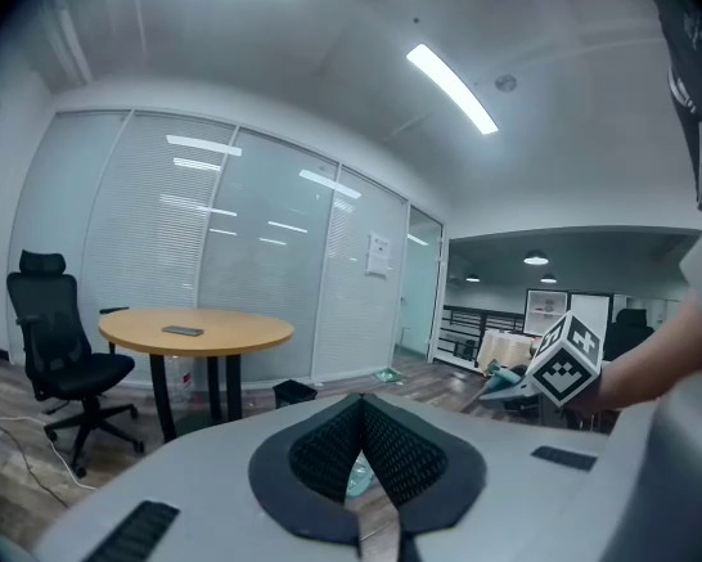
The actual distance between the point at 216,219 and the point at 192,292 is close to 0.6 meters.
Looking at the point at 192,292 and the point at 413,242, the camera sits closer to the point at 192,292.
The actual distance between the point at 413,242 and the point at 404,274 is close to 0.5 meters.
